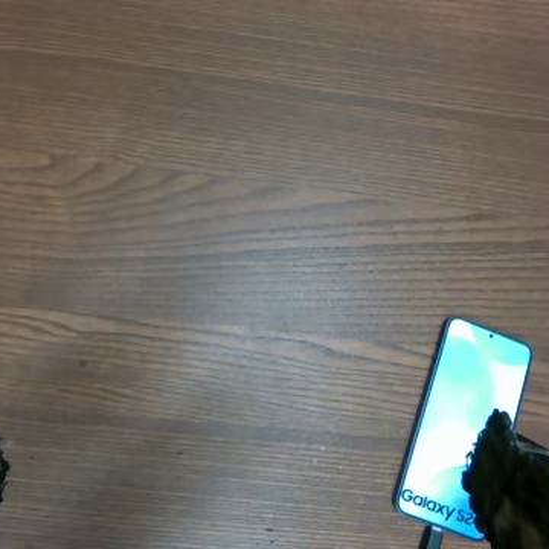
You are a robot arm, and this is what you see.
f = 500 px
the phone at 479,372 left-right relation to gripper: right
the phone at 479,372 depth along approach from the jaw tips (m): 0.251
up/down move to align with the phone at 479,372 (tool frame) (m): down by 0.172
